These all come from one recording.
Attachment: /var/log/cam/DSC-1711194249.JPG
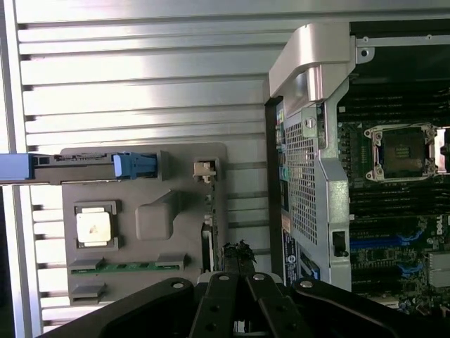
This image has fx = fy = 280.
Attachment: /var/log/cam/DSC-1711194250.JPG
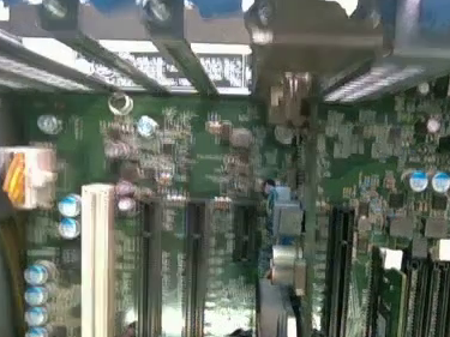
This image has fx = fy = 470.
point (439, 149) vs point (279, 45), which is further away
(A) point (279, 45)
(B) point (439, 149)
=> B
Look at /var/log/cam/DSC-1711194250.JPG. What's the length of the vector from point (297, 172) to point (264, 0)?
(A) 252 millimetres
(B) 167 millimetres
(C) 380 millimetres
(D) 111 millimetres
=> D
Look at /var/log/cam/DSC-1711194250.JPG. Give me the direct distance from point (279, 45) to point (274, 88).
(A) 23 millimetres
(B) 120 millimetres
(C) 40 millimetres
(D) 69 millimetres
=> D
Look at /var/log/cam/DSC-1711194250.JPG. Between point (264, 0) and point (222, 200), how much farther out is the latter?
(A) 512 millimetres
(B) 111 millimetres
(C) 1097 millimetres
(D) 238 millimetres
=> B
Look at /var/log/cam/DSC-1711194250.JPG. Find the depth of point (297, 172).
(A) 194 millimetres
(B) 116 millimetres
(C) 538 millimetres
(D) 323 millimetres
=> A
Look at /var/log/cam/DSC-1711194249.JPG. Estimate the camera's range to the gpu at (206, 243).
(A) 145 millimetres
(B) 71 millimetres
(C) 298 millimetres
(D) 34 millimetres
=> C
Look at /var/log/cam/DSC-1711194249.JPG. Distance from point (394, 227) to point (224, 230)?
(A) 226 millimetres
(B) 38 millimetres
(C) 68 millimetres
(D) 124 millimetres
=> A
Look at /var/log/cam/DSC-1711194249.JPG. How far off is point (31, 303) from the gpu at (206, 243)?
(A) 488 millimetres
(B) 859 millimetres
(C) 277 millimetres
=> C
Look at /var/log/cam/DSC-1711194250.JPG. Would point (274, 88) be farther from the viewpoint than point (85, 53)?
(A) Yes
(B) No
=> A
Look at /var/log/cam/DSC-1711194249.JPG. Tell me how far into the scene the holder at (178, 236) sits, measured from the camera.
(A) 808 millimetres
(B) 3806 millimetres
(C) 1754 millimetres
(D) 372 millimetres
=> D
